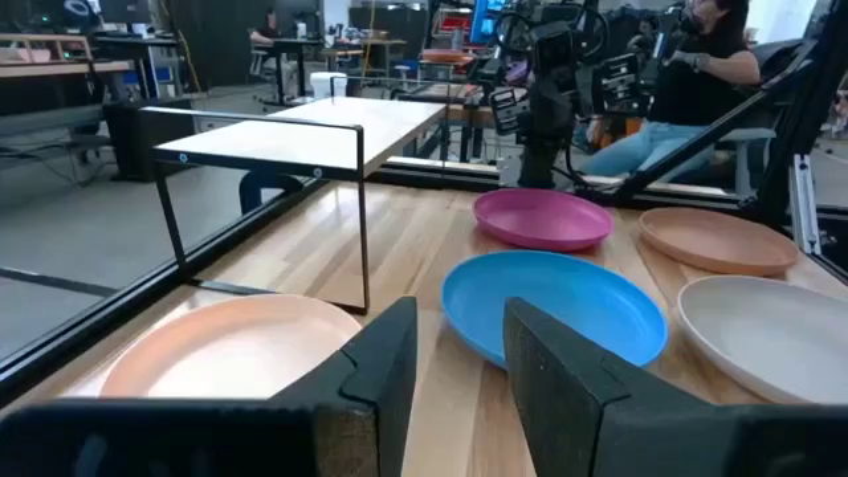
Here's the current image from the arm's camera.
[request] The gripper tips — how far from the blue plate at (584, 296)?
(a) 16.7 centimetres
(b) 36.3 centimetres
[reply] (b) 36.3 centimetres
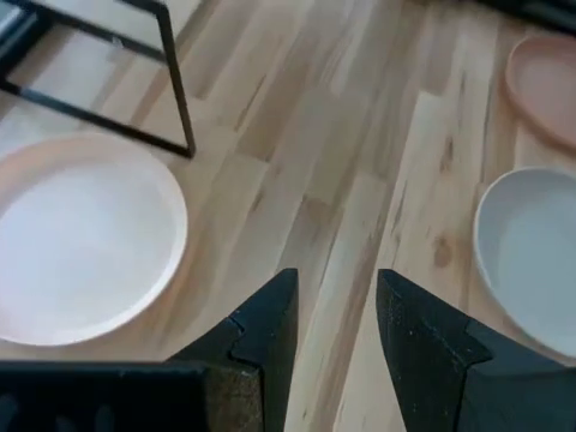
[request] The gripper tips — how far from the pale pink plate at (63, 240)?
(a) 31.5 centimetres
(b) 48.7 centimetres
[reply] (a) 31.5 centimetres
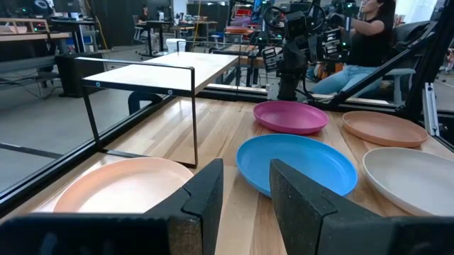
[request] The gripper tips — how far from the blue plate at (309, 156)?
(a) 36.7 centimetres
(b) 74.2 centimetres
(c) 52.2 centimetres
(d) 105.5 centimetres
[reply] (a) 36.7 centimetres
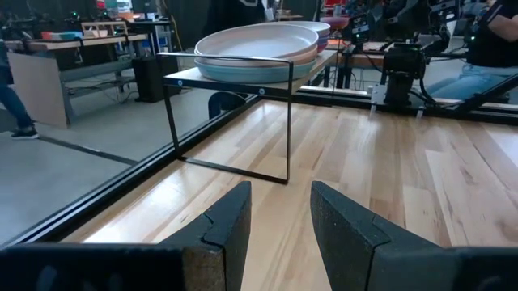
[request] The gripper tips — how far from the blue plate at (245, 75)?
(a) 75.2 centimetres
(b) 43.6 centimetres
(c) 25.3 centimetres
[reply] (c) 25.3 centimetres
